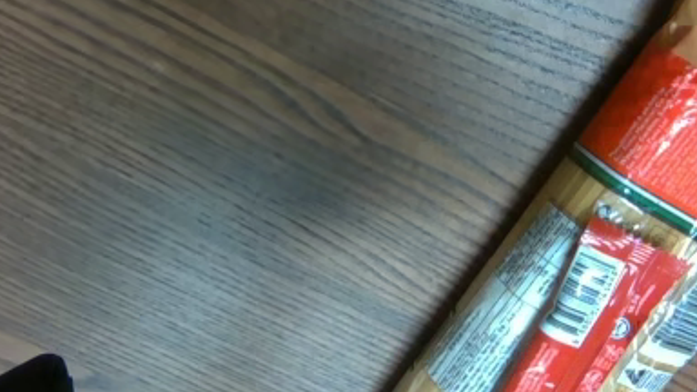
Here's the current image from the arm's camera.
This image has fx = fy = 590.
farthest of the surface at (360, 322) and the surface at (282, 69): surface at (360, 322)
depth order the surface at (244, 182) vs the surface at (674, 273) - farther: surface at (244, 182)
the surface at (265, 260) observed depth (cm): 23.6
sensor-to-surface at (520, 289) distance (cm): 20.1
